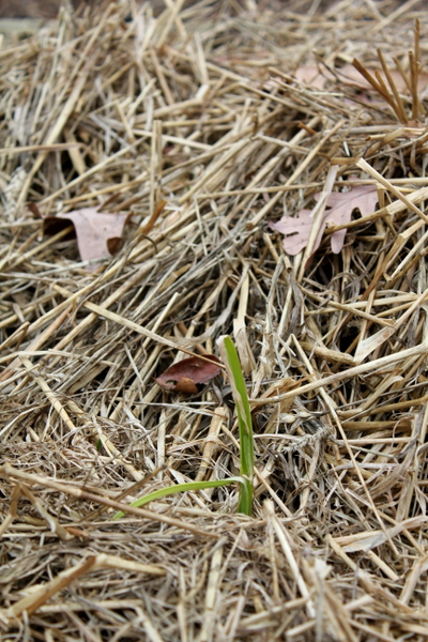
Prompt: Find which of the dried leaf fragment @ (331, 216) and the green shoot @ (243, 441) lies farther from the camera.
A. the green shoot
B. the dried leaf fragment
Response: B

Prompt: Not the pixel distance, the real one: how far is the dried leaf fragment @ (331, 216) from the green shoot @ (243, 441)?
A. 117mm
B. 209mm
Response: B

